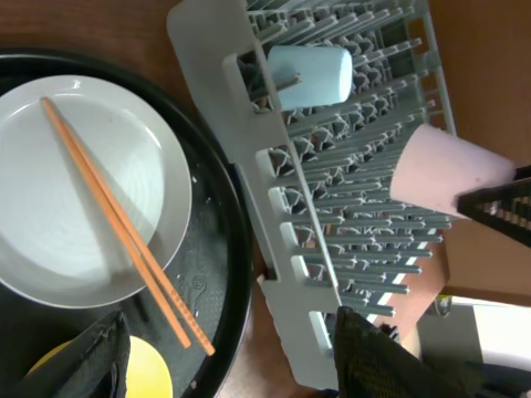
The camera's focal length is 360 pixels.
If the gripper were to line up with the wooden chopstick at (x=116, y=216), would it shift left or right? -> left
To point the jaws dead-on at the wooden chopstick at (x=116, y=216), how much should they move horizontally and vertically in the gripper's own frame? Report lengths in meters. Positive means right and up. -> [-0.100, -0.075]
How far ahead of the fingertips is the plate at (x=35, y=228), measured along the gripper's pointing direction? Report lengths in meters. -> 0.169
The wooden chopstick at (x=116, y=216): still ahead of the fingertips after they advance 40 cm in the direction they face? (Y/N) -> N
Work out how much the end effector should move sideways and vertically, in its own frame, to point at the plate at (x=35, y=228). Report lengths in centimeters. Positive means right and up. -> [-15.4, -7.0]
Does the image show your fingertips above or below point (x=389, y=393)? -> above
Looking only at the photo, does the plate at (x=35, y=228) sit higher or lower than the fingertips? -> higher
